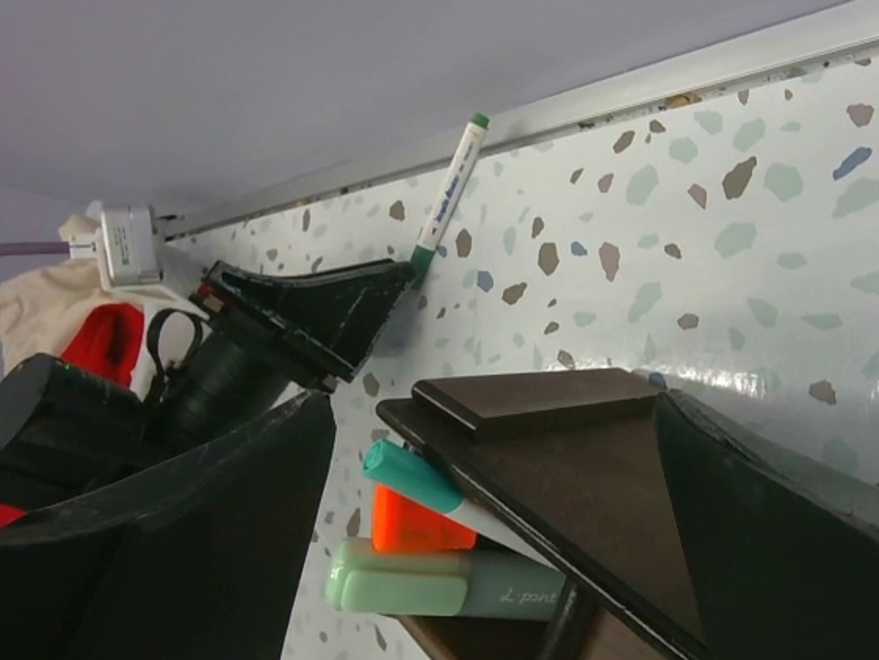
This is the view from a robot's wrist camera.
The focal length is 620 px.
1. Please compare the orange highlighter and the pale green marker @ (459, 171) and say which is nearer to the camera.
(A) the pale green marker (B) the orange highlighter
B
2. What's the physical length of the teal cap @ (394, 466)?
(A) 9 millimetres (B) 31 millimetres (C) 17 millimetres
B
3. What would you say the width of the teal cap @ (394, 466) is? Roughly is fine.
12 millimetres
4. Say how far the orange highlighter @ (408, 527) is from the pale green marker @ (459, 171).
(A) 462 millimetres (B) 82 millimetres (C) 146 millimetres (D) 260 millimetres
D
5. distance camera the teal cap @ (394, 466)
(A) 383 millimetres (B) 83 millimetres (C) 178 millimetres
C
